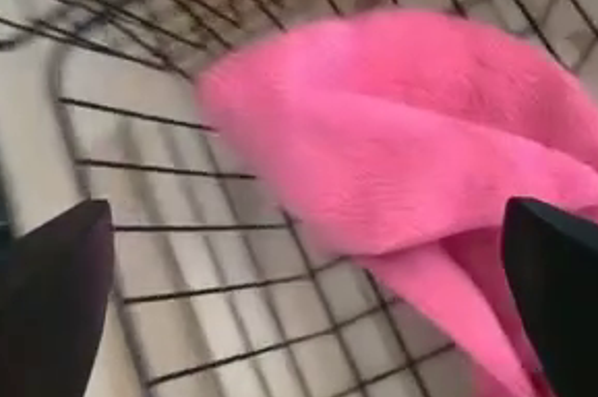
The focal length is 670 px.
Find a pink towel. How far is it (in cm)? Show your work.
Location: (398, 114)
Endpoints: (377, 277), (584, 92)
Size in the image = √((584 − 377)² + (277 − 92)²) = 278 px
True size ≈ 11.9 cm
Distance from the camera = focal length × true size / size in the image = 670 × 11.9 / 278 = 28.7 cm
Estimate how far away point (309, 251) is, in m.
0.345
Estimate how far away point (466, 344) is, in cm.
27.1
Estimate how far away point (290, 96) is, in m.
0.287
